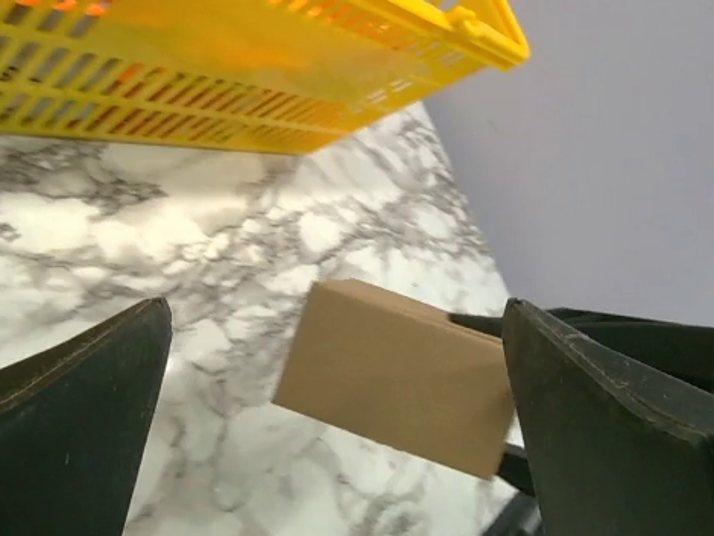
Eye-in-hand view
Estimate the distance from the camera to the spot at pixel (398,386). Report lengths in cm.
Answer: 23.2
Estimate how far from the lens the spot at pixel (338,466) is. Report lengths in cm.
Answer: 48.4
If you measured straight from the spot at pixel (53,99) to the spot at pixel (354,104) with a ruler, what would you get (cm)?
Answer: 24.0
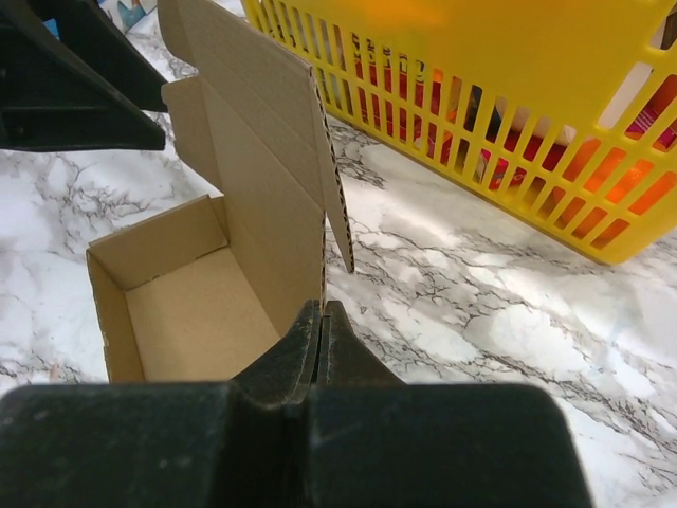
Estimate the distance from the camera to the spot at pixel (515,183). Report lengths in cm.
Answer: 32.1
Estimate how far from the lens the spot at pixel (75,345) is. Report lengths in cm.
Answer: 30.9
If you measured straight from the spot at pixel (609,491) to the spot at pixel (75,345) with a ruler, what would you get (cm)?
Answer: 36.9
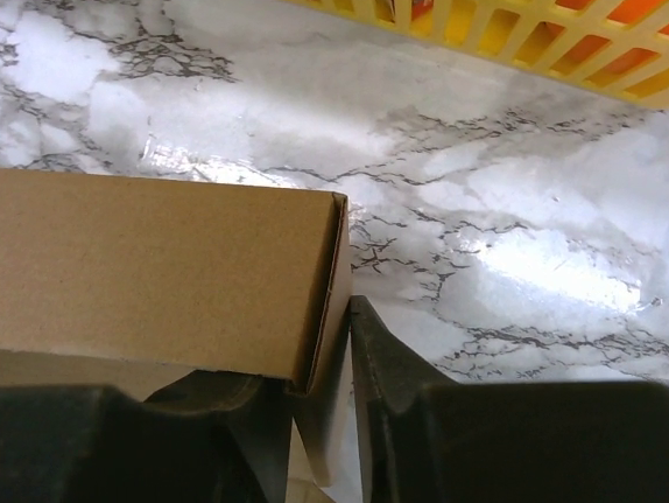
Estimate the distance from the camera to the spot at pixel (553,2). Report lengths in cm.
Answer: 12.8
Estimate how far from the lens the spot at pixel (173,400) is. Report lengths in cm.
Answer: 7.1
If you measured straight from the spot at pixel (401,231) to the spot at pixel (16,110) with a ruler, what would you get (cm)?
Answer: 21.1
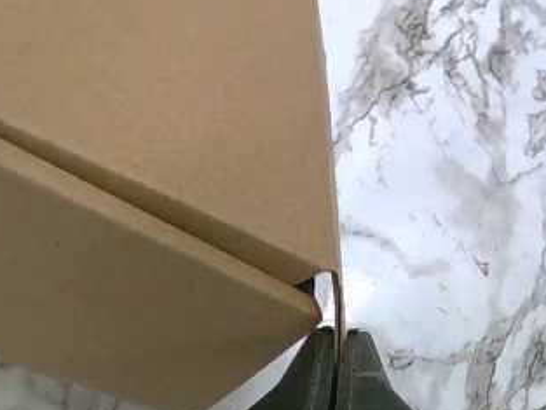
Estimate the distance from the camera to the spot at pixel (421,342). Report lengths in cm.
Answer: 28.0
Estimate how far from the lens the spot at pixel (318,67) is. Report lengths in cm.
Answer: 18.8
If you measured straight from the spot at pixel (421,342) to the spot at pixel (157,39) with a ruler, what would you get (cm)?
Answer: 17.9
